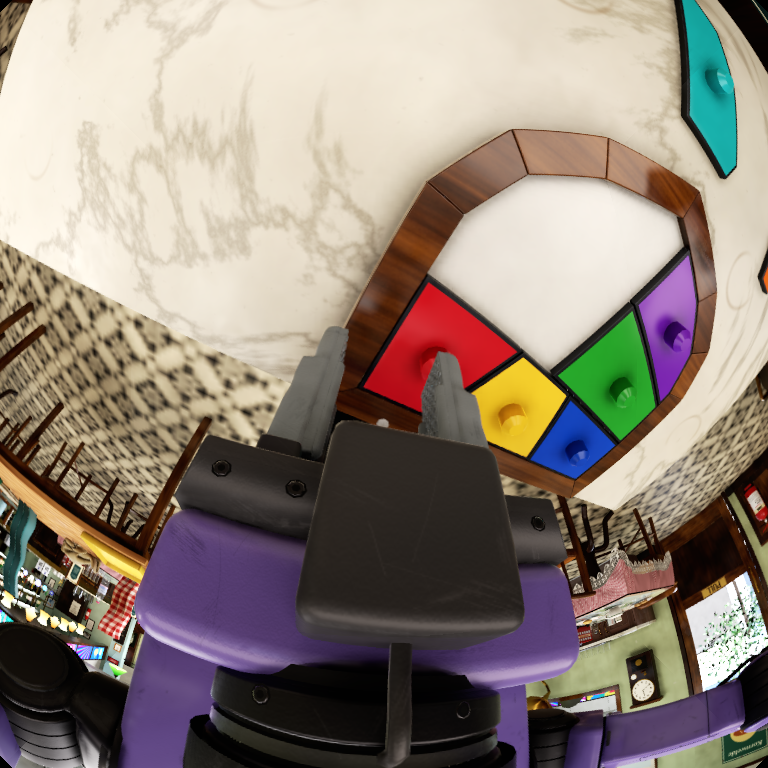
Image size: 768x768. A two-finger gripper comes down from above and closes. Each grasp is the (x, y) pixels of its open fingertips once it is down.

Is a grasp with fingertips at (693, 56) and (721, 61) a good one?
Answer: No

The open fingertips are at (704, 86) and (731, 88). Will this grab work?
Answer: Yes

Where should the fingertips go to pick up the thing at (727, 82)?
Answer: [[704, 61], [725, 102]]

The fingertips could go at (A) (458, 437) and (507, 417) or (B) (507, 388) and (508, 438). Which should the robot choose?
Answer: B

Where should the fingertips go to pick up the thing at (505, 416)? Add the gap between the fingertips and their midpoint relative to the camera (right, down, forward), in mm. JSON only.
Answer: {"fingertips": [[486, 424], [536, 404]], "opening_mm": 43, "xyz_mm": [100, 24, 239]}

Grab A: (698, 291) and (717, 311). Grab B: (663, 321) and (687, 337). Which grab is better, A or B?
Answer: B

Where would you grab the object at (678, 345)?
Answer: [[663, 367], [682, 300]]

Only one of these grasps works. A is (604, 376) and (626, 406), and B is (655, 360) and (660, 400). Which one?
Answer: A

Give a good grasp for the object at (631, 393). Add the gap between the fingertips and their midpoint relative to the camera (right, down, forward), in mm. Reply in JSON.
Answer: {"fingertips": [[593, 402], [645, 375]], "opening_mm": 55, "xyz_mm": [197, 4, 218]}

